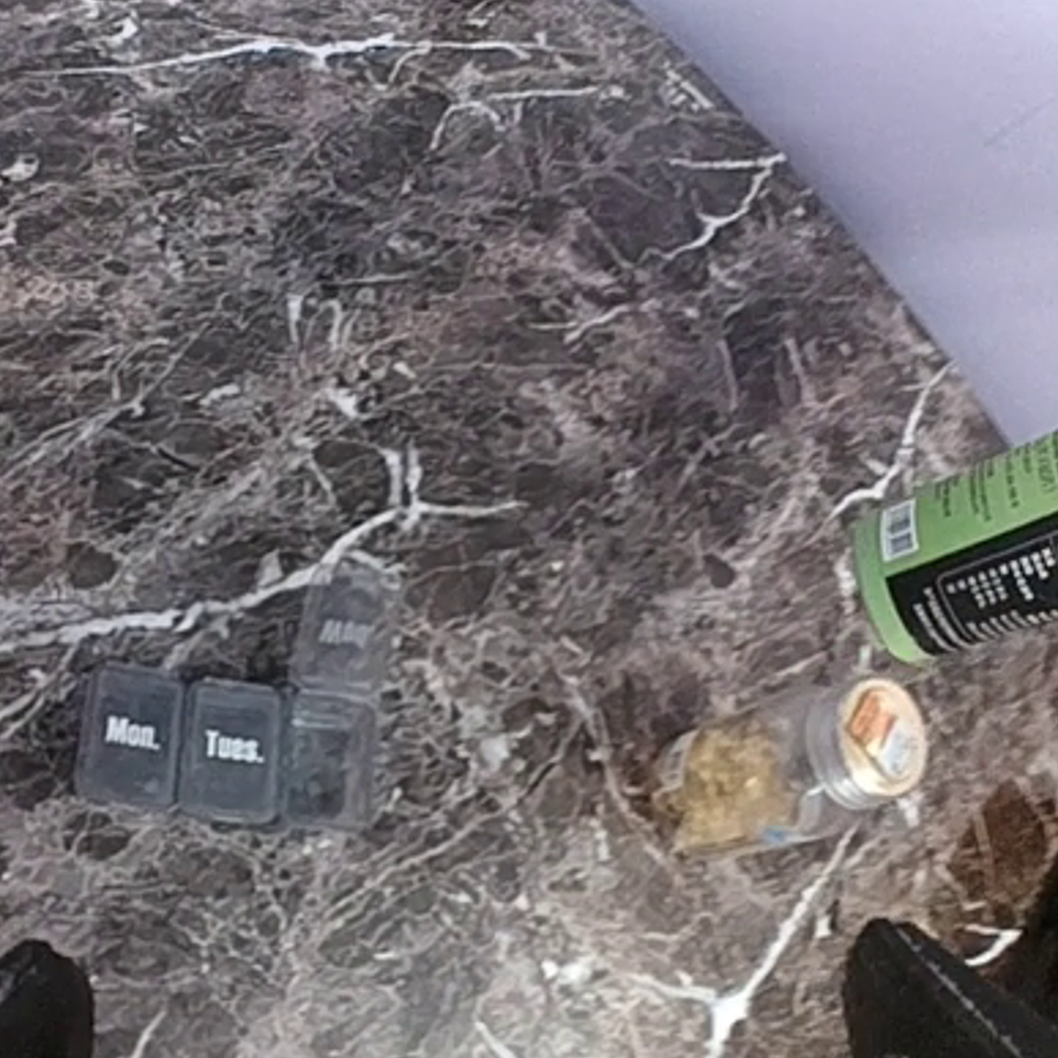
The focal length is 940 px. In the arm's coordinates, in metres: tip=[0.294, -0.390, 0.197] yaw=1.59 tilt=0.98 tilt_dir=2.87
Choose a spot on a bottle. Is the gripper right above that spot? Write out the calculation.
Bottle: pixel (780, 777)
Where the gripper would land: (216, 978)
Offset right in the picture ≈ 0.155 m
Offset up in the picture ≈ 0.057 m
Picture right, in the arm's axes = (cos(yaw), sin(yaw)) = (cos(1.59), sin(1.59)) = (-0.019, 1.000)
Picture up, in the arm's axes = (-sin(yaw), cos(yaw)) = (-1.000, -0.019)
Move = offset right × picture right + offset up × picture up = 0.155 × (-0.019, 1.000) + 0.057 × (-1.000, -0.019) = (-0.060, 0.154) m
Target = tip + move = (0.294, -0.390) + (-0.060, 0.154) = (0.234, -0.236) m
Distance to move = √((-0.060)² + 0.154²) = 0.165 m
Lined up (within 0.02 m)? 0.165 ≥ 0.02, so no
